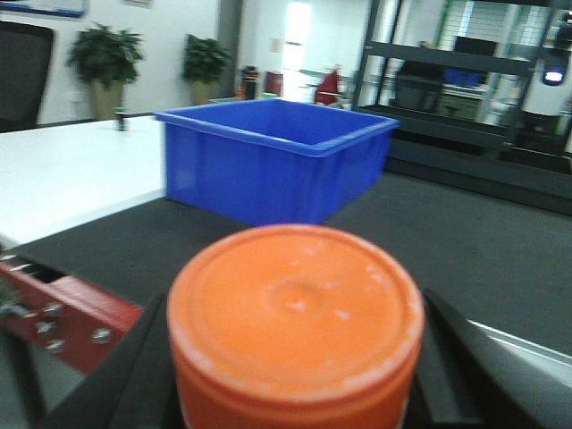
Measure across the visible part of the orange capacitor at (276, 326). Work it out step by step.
Real size ≈ 4.4 cm
Edges: (169, 326), (422, 326)
Size in pixels = 422 − 169 = 253 px
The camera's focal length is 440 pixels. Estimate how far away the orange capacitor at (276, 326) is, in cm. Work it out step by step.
Depth = focal length × real size ÷ size in pixels = 440 × 4.4 ÷ 253 = 7.7 cm
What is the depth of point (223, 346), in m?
0.072
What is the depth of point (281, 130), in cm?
124.0
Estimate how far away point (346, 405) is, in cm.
6.5
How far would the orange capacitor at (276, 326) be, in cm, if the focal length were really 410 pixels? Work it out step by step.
Depth = focal length × real size ÷ size in pixels = 410 × 4.4 ÷ 253 = 7.1 cm
